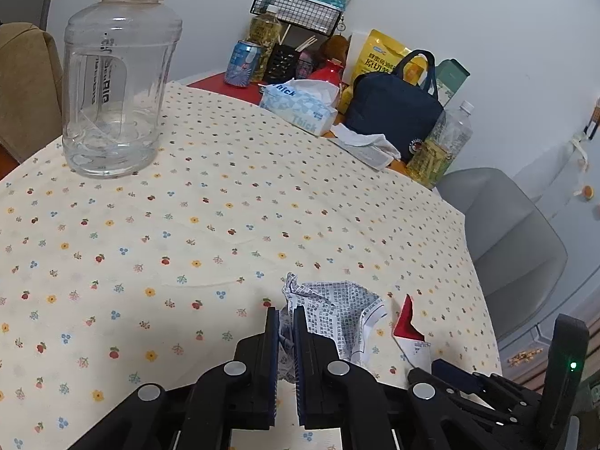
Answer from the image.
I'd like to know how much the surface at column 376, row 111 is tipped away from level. 81 degrees
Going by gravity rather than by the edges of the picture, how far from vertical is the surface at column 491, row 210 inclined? 24 degrees
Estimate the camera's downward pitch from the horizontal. 37 degrees
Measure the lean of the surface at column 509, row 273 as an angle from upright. 17 degrees
